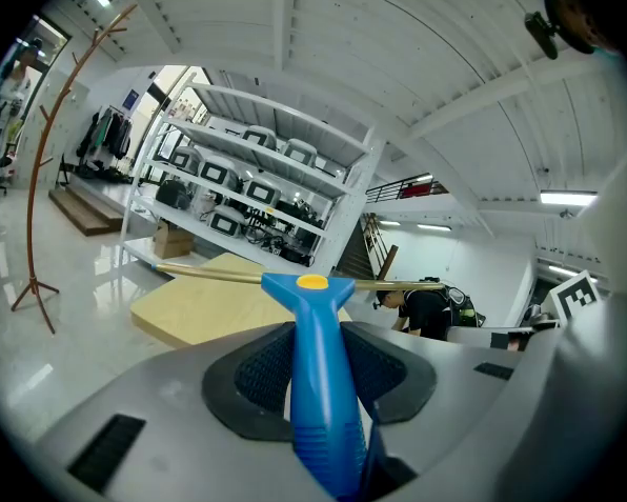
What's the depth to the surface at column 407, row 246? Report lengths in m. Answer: 5.23
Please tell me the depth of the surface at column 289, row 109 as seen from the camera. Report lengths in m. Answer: 1.06
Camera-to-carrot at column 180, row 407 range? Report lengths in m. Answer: No carrot in this image
